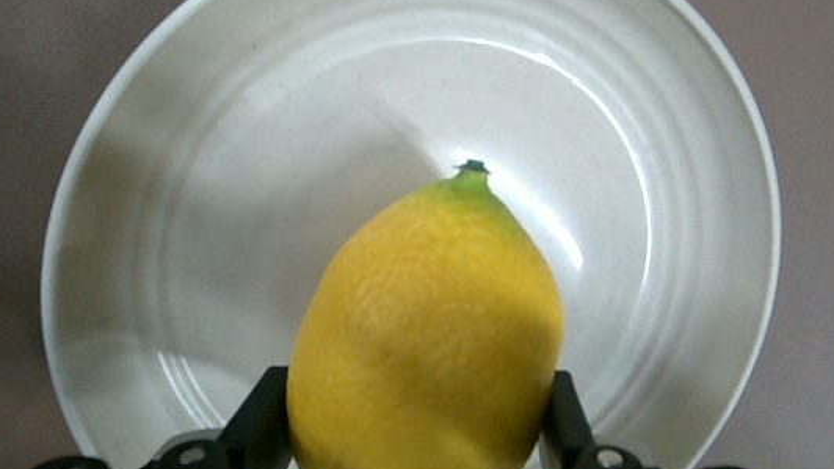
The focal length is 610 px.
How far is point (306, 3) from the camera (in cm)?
14.5
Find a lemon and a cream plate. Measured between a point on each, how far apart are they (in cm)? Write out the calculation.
Lemon: pixel (428, 339), depth ≈ 12.0 cm
Cream plate: pixel (391, 46), depth ≈ 16.0 cm
Gap across the image ≈ 6.8 cm
Depth gap = 16.0 - 12.0 = 4.0 cm
Straight-line distance = √(gap across the image² + depth gap²) = √(6.8² + 4.0²) = 7.9 cm
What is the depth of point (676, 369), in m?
0.202
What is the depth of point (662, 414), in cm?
20.2
